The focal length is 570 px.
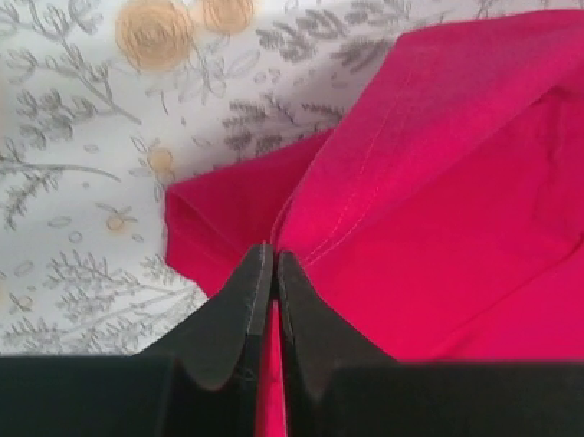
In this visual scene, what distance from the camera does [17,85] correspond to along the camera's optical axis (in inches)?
10.92

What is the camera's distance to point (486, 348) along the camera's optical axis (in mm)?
366

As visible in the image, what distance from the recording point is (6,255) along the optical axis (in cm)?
29.5

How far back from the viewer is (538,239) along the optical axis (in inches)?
14.10

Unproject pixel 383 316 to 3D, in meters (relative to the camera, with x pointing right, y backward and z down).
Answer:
(0.056, -0.349, 0.060)

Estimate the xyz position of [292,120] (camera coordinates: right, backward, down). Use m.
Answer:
(0.000, -0.312, -0.055)

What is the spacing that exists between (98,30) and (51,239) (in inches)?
4.43

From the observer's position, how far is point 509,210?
351mm

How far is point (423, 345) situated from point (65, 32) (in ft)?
0.901

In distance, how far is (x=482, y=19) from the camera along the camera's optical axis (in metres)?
0.314

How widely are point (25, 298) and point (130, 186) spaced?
8.3 cm

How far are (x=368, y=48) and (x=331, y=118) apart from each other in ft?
0.146

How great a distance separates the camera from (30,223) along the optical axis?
0.965ft

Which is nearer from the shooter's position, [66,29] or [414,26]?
[66,29]

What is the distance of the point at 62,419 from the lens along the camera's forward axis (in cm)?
3.1

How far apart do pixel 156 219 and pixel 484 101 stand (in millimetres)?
178

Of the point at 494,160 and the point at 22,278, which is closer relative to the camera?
the point at 22,278

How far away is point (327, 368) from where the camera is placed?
0.244 feet

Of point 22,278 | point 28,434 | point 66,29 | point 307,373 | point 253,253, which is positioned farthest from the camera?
point 22,278

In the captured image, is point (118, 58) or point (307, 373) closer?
point (307, 373)

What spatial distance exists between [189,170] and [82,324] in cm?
10.4

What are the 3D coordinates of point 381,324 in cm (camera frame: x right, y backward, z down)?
(5.5, -35.0, 6.4)

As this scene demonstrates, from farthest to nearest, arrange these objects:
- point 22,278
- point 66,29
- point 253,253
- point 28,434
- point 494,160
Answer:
point 494,160 > point 22,278 > point 66,29 > point 253,253 > point 28,434
